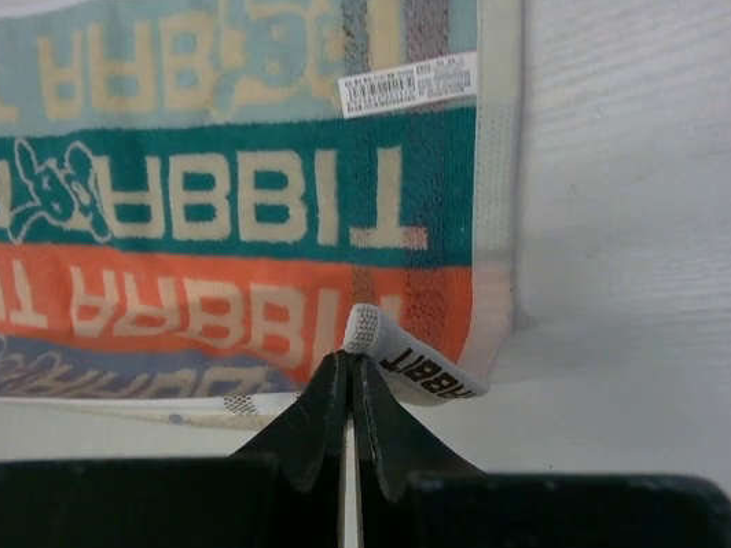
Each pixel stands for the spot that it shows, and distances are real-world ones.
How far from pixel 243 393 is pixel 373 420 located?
165 millimetres

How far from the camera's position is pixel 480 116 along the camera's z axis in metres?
0.207

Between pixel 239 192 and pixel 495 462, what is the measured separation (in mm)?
161

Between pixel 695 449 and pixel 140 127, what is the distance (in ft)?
0.885

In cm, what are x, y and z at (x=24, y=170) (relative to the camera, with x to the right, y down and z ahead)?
(-18.6, -5.6, 29.2)

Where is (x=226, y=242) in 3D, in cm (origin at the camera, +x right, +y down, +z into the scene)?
(-6.4, -1.4, 24.9)

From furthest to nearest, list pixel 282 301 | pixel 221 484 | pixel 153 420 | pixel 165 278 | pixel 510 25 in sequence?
1. pixel 153 420
2. pixel 165 278
3. pixel 282 301
4. pixel 510 25
5. pixel 221 484

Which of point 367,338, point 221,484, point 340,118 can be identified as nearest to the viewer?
point 221,484

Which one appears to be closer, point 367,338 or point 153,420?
point 367,338

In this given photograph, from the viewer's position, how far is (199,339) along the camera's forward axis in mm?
266

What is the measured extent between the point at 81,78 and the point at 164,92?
53mm

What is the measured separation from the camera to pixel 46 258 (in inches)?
11.71

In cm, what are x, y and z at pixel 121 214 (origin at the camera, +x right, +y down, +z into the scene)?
(-12.2, -3.0, 26.9)

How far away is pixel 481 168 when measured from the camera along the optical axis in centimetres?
21.0

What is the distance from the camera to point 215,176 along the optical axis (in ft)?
0.794

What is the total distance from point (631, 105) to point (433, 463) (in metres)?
0.162

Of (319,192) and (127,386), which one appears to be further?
(127,386)

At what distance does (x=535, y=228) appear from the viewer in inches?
8.13

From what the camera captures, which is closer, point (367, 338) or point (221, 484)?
point (221, 484)

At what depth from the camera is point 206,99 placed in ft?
0.788

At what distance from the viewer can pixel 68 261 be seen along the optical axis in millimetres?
291

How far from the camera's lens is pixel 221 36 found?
9.26 inches

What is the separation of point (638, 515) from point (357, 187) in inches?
7.71
